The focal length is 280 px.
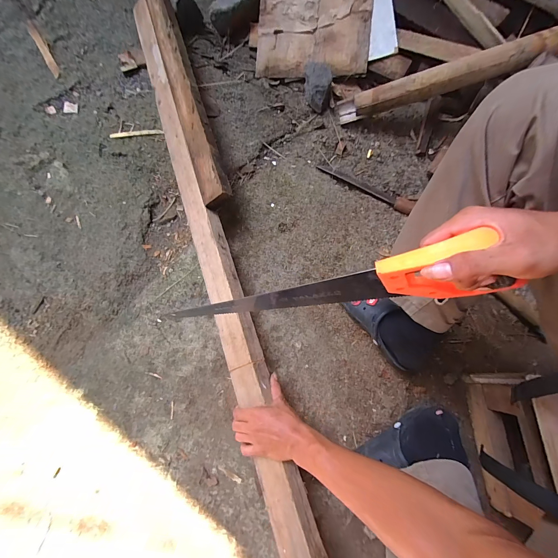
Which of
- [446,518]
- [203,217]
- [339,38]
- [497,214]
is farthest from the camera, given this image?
[339,38]

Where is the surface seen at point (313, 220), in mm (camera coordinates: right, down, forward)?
(89, -152, 722)

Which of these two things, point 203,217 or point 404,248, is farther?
point 203,217

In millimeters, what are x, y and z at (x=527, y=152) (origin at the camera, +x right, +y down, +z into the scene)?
(235, -120, 262)

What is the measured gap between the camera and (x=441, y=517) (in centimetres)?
26.5

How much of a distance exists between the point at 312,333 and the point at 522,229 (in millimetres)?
473

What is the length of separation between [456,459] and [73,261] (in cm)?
89.0

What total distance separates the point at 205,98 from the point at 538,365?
1115mm

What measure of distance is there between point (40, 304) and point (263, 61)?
0.91 metres

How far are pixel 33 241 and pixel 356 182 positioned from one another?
838mm

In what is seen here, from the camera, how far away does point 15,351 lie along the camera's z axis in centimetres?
61.7

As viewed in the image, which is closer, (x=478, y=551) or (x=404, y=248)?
(x=478, y=551)

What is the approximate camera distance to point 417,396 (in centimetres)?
63.2

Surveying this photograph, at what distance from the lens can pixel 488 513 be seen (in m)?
0.56

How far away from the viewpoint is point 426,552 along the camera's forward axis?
0.25 m

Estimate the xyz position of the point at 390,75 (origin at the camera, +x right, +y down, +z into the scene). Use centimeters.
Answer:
(33.0, -60.1, 81.6)

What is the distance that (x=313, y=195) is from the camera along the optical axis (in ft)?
2.43

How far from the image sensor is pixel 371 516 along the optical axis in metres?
0.31

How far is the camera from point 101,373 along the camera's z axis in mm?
611

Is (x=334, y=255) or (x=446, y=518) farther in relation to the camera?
(x=334, y=255)

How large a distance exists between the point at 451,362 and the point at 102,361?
2.655 ft

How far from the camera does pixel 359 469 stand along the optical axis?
34.8cm

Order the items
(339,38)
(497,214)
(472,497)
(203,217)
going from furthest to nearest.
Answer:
(339,38), (203,217), (472,497), (497,214)
